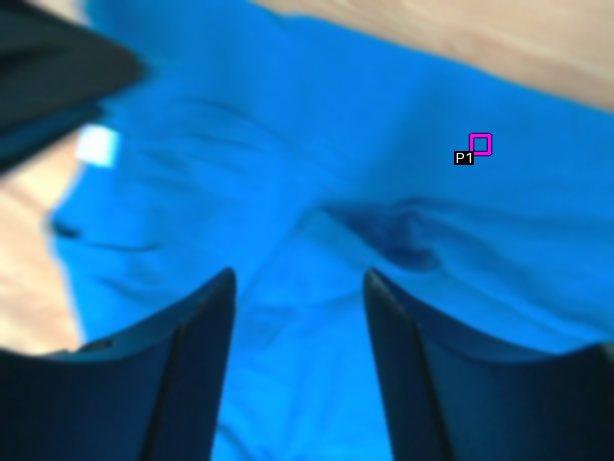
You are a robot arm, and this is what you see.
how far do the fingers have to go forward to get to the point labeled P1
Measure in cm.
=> 5.8 centimeters
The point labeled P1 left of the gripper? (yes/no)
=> no
